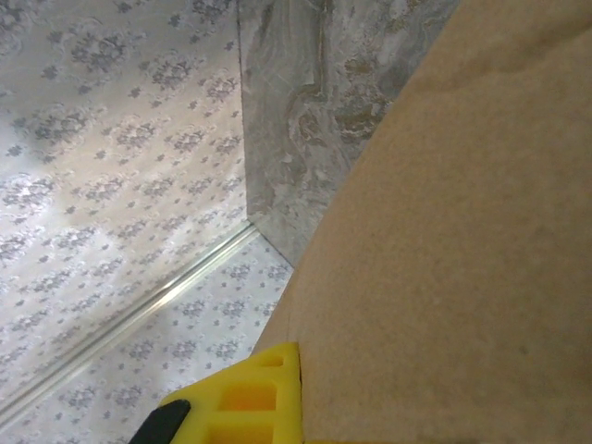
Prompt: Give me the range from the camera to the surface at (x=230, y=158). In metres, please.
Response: 0.622

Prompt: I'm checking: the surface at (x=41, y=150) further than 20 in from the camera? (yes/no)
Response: No

